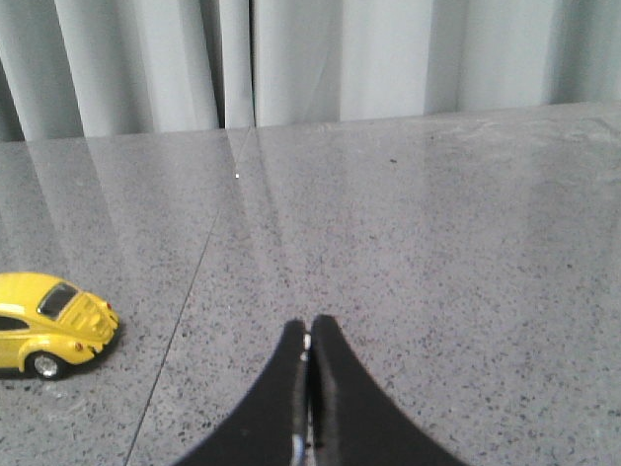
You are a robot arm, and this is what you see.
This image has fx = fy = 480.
Prompt: Need depth of the spot at column 446, row 443 from the camera. (Unit: m) Leave out the unit.
Response: 0.195

Prompt: What's the camera depth reading for the spot at column 76, row 375? (Unit: m) Leave out the unit.
Response: 0.246

Prompt: The spot at column 44, row 301 is it farther from camera than the spot at column 372, row 238?
Response: No.

